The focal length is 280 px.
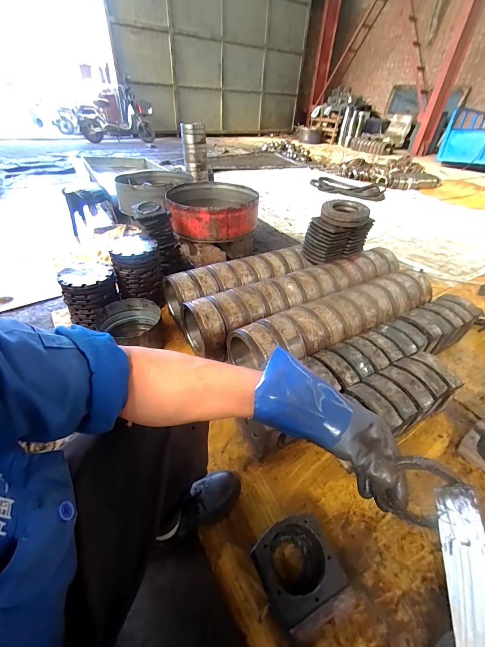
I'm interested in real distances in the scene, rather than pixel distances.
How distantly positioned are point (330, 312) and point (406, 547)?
67.0 cm

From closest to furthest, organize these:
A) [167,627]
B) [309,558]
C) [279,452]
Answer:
[167,627] → [309,558] → [279,452]

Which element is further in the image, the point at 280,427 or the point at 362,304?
the point at 362,304

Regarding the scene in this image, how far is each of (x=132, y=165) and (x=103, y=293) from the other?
1810mm

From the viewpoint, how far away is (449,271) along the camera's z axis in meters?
1.79

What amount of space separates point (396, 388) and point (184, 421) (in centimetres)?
71.1

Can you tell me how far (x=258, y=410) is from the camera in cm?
33.6

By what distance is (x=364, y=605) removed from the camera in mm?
608

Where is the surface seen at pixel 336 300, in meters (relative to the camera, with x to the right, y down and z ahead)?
(0.362, -0.091, 1.081)

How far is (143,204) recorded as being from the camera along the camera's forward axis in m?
1.31

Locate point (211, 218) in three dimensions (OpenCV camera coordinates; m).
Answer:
(-0.156, -0.530, 1.403)

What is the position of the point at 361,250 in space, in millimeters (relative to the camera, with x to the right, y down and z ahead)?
(583, -361, 1383)

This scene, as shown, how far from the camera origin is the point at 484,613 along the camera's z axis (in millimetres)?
218

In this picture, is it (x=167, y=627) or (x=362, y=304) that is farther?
(x=362, y=304)

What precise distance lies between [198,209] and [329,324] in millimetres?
860

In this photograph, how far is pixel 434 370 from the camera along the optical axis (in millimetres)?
901

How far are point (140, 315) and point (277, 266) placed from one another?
2.185ft

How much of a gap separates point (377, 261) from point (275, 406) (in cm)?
126.4

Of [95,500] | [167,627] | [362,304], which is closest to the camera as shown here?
[95,500]

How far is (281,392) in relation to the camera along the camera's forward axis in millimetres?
337

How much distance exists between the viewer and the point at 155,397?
350mm

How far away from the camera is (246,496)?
0.77 metres

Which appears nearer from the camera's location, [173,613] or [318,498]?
[173,613]
